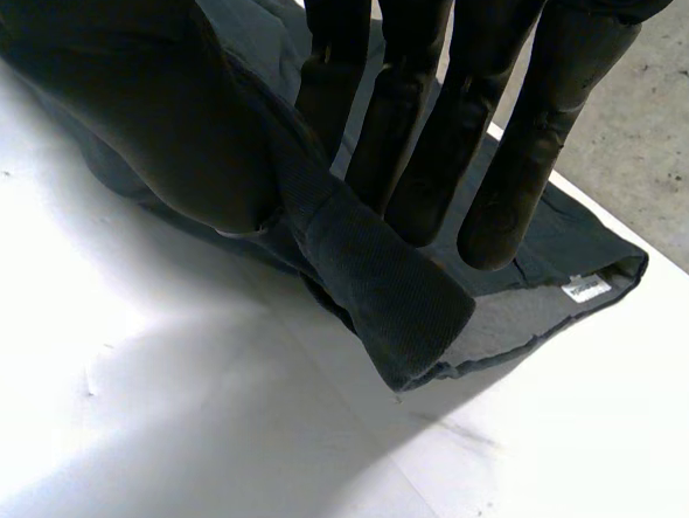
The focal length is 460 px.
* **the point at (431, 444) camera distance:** 184 millimeters
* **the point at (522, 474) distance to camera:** 194 millimeters
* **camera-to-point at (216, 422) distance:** 151 millimeters
